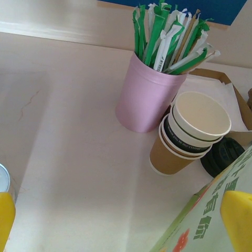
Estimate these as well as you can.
Question: What is the distance between the brown tray near 239,105 and the surface at 136,175, measured point to point (centimetres)? Leave out the unit.
Answer: 34.1

Question: Say the depth of the brown tray near 239,105. [centimetres] Leave out the unit.
Answer: 54.0

Question: Distance of the surface at 177,62 from the lens (centimetres)? Leave out the unit.
Answer: 35.5

Question: Measure the surface at 120,17 to the surface at 180,161, straight line. [centimetres] Leave out the unit.
Answer: 44.4

Question: Which of the surface at 157,124 and the surface at 120,17 is at the greater distance from the camera?
Answer: surface at 120,17

Question: Is it the case that the surface at 136,175 lies farther from the camera than the surface at 180,161?
Answer: yes

